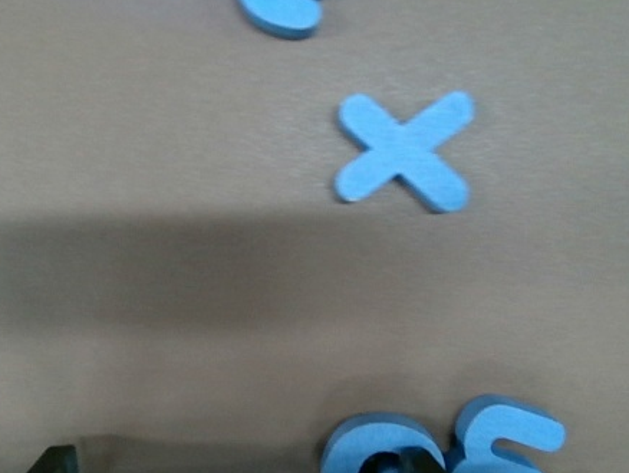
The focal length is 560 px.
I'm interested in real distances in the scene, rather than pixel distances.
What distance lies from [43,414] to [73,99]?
0.083 metres

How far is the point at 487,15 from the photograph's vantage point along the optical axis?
0.140 metres

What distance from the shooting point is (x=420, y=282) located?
0.144 m

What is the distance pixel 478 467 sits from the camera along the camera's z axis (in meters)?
0.140

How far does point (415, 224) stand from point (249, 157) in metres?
0.045

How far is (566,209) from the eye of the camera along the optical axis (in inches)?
5.67

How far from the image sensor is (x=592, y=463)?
0.486 ft

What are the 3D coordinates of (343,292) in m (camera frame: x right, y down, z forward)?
(0.007, 0.014, 0.143)

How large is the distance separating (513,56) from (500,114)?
1.4 cm

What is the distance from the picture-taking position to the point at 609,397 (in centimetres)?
14.7

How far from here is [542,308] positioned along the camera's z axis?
145 millimetres

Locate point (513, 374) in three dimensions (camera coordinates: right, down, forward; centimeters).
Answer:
(5.1, 3.6, 14.6)

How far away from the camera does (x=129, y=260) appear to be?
0.460 feet

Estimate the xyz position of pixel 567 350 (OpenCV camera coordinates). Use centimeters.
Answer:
(6.5, 2.9, 14.6)

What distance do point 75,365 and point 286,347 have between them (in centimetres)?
5.6

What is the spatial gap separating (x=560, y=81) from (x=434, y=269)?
56 mm

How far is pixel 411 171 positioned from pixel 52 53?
0.094m

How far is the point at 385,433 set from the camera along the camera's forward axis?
0.446 feet
